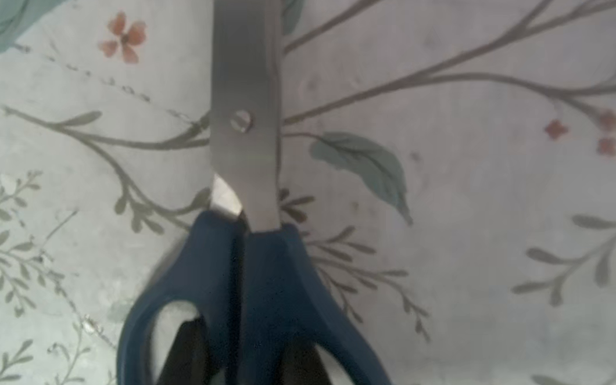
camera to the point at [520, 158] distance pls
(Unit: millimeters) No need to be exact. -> Approx. 94 millimeters
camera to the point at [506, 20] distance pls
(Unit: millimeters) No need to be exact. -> Approx. 84 millimeters
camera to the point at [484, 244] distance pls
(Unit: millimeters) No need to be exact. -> Approx. 99 millimeters
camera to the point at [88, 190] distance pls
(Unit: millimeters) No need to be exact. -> Approx. 91 millimeters
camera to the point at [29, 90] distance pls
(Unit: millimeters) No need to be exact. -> Approx. 82 millimeters
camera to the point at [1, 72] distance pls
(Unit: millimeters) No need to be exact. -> Approx. 81 millimeters
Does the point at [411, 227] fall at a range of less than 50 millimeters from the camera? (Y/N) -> N
